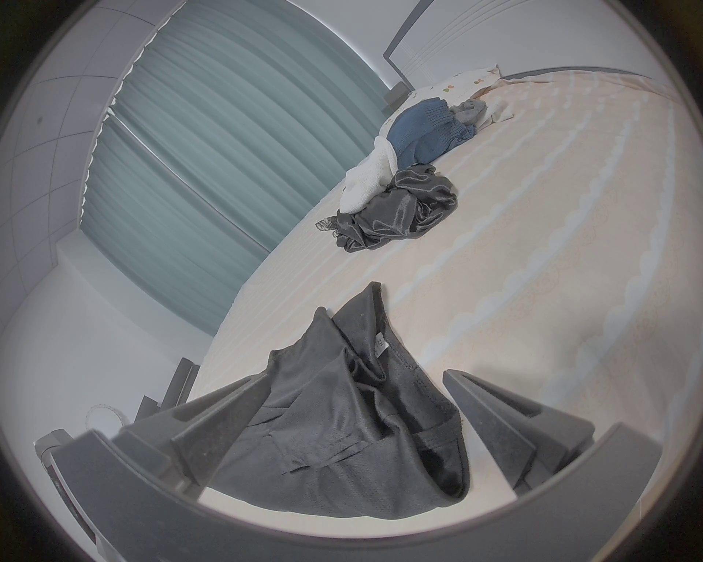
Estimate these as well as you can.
**What depth does the camera see the surface at (315, 129) at (inches)?**
47.7

**Distance of the surface at (398, 311) from camera < 3in?**
No

**Give me the range from the camera to the surface at (291, 283). In inches, please.**
20.0

**Is the surface at (198, 312) in excess of 37in from the lens?**
Yes

**Which of the surface at (385, 179) and the surface at (471, 199) is at the greater distance from the camera?**
surface at (385, 179)

**What's the distance between the surface at (315, 131) and the surface at (471, 199) (inches)?**
60.1

**Give the depth of the surface at (315, 131) relative to the camera. In inches, please.**
48.1

